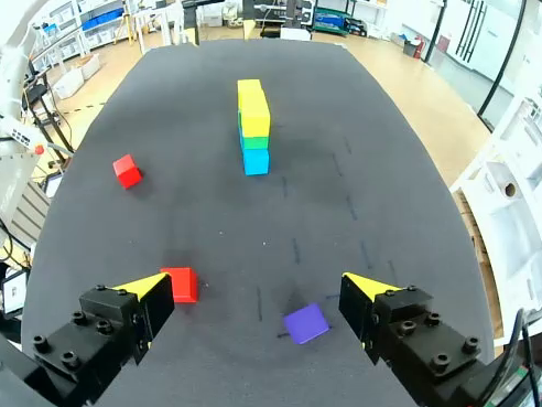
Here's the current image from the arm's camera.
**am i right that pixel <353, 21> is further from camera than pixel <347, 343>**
yes

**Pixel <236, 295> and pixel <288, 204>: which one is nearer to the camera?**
pixel <236, 295>

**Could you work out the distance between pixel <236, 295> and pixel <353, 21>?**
185.3 inches

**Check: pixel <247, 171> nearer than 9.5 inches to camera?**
no

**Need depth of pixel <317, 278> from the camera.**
9.4 inches

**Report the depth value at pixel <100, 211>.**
10.3 inches

